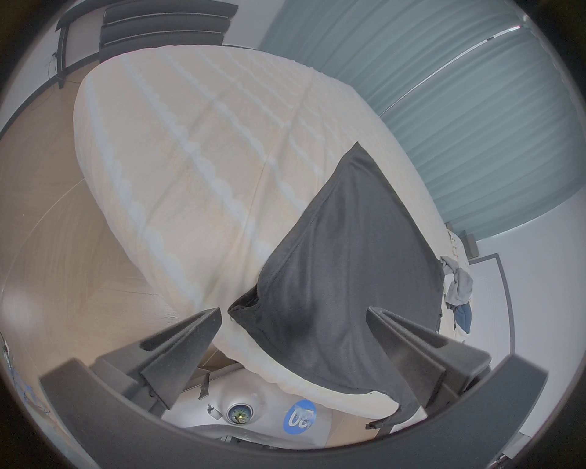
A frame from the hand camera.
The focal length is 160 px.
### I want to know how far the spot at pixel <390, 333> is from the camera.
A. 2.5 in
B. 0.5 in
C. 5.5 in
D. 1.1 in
A

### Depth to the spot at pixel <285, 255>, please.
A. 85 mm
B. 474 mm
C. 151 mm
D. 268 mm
C

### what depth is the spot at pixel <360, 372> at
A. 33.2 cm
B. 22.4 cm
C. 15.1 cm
C

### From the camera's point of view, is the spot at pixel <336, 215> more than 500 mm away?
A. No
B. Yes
A

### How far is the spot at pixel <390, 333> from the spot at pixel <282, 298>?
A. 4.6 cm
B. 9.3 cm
B

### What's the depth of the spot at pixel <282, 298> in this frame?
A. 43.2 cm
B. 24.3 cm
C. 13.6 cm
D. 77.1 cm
C

